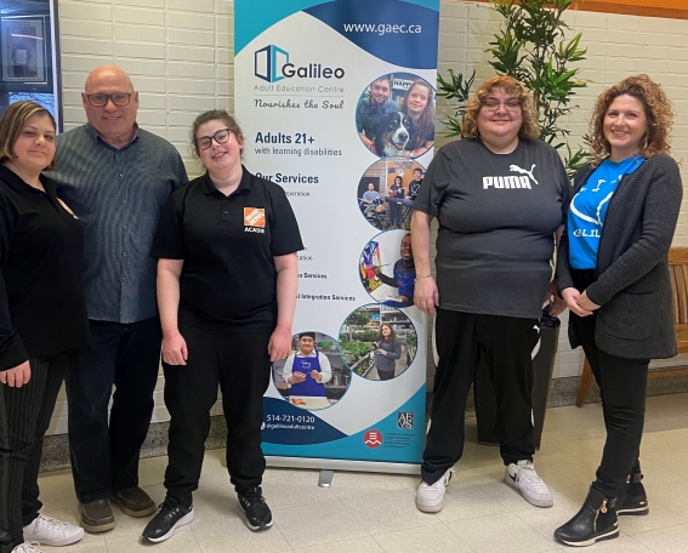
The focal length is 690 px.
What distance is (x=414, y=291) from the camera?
2.89 m

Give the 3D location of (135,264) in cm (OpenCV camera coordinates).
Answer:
(-74, -4, 243)

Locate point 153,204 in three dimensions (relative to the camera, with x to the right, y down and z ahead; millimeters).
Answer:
(-682, -258, 2455)

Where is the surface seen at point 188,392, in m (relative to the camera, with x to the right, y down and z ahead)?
(-0.55, 0.41, 2.43)

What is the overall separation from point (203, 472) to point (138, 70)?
1.79 m

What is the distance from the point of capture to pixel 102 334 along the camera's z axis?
7.99 ft

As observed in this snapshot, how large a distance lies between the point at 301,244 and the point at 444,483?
45.6 inches

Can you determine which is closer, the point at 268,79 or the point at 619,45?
the point at 268,79

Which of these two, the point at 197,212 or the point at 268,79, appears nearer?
the point at 197,212

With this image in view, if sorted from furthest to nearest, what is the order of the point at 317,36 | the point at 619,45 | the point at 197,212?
1. the point at 619,45
2. the point at 317,36
3. the point at 197,212

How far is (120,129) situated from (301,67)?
2.68 ft

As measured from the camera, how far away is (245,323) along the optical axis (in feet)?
7.92

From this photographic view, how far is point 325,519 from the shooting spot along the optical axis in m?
2.67

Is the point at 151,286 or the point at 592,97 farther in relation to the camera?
the point at 592,97

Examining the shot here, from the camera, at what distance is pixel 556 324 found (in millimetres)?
3112

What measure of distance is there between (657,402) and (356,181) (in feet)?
7.98

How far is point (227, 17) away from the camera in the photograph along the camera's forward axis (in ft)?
10.1

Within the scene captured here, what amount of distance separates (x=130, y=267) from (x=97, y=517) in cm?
93

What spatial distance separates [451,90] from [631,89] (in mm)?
927

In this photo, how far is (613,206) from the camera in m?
2.38

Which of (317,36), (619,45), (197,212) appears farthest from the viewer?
(619,45)

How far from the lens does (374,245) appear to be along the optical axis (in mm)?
2904

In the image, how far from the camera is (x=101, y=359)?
2.46 metres
